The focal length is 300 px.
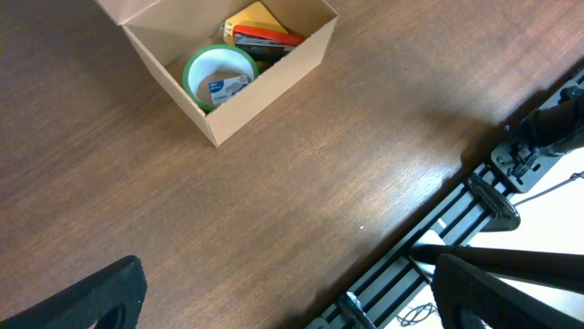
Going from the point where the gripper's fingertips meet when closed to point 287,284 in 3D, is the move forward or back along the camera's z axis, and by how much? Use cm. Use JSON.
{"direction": "forward", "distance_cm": 26.0}

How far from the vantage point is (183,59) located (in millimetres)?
403

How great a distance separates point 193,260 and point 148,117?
0.19 meters

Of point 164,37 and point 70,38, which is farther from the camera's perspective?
point 70,38

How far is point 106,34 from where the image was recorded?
1.307ft

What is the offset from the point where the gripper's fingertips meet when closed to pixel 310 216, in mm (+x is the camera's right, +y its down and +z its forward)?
(24, 31, 281)

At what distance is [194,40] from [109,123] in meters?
0.15

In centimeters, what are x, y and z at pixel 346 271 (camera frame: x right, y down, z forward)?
(6.7, 13.2, 36.6)

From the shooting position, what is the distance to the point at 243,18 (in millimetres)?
408

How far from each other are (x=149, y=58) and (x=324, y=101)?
0.22 meters

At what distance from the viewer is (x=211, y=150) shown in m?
0.38

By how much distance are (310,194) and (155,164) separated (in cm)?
19.8

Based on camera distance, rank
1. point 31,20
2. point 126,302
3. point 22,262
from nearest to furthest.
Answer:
1. point 126,302
2. point 22,262
3. point 31,20

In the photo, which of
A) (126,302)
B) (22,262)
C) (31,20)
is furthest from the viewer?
(31,20)

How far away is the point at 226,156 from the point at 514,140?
1.274 feet

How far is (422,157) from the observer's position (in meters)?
0.41

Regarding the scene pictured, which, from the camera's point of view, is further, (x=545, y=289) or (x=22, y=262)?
(x=545, y=289)

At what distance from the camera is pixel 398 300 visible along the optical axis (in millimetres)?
349

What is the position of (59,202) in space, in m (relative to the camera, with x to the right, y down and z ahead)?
(-0.274, 0.044, 0.345)

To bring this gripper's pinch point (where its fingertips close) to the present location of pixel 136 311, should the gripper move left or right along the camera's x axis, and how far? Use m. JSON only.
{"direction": "left", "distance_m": 0.047}

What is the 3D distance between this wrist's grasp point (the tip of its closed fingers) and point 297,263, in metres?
0.28

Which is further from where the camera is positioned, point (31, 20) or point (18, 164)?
point (31, 20)

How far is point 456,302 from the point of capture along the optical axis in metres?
0.08

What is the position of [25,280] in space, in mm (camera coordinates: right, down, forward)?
(-294, 126, 323)

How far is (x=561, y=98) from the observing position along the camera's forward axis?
1.391ft

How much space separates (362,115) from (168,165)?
0.27 m

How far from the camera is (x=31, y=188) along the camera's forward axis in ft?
1.13
